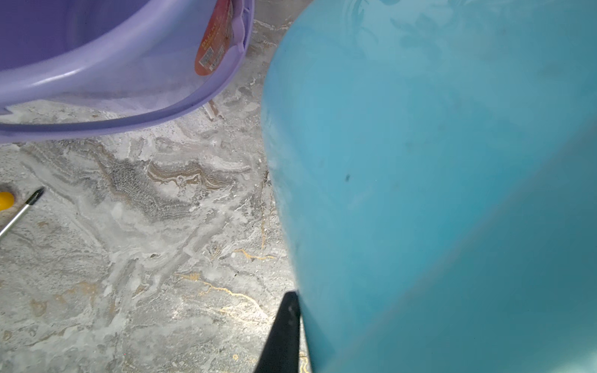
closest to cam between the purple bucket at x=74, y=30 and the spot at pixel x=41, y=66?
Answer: spot at pixel x=41, y=66
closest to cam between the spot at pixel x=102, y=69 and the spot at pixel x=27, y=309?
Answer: spot at pixel x=102, y=69
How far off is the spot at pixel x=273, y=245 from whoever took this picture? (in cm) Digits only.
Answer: 28.2
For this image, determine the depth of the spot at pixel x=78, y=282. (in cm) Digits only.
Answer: 26.4
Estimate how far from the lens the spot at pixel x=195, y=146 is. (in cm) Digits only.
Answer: 26.9
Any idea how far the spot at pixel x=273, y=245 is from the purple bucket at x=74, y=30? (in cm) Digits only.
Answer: 27.9
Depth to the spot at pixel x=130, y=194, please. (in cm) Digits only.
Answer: 26.5
